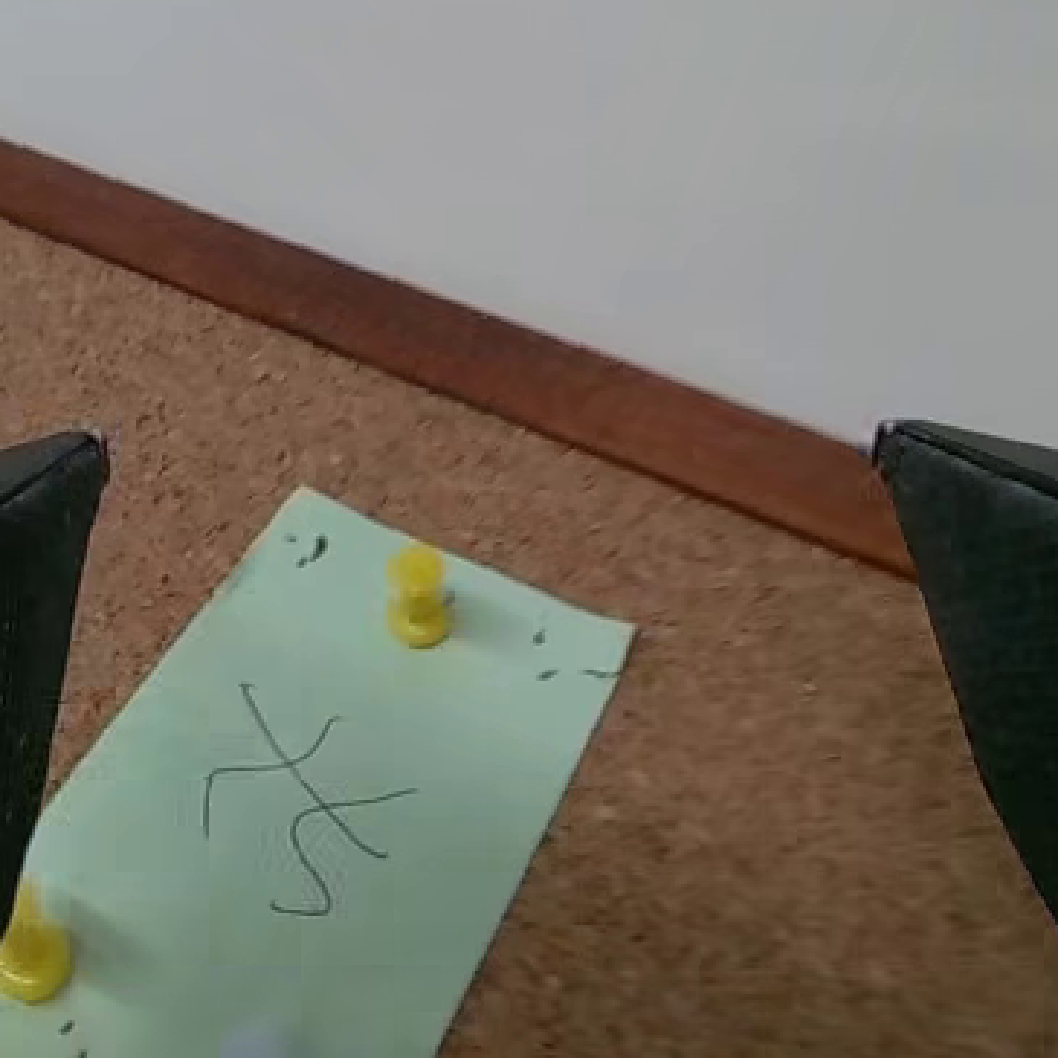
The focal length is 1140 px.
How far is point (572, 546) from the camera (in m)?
0.151
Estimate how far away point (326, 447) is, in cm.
16.6
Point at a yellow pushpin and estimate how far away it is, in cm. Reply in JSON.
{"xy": [415, 572], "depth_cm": 13.5}
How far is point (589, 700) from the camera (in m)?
0.134
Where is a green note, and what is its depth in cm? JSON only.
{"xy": [288, 847], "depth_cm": 12.4}
